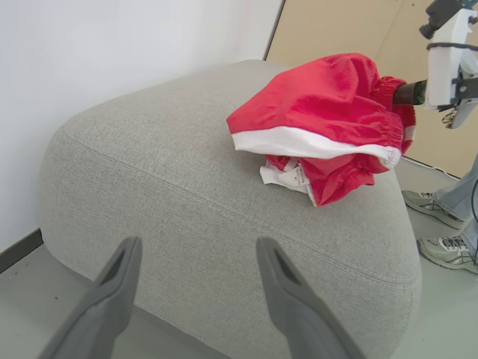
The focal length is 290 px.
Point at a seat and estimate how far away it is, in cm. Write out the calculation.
Pixel: (181, 196)
Edges: (81, 112), (418, 301)
Size in pixels = sqrt((418 - 81)**2 + (301 - 112)**2) = 386 px
True size ~ 47.1 cm
Distance from the camera = focal length * true size / size in pixels = 290 * 47.1 / 386 = 35.4 cm
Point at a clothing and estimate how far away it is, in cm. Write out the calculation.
Pixel: (317, 111)
Edges: (291, 68), (379, 173)
Size in pixels = sqrt((379 - 291)**2 + (173 - 68)**2) = 137 px
True size ~ 14.6 cm
Distance from the camera = focal length * true size / size in pixels = 290 * 14.6 / 137 = 30.9 cm
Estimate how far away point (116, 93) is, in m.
0.602
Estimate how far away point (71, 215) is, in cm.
37.5
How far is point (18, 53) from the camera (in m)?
0.373
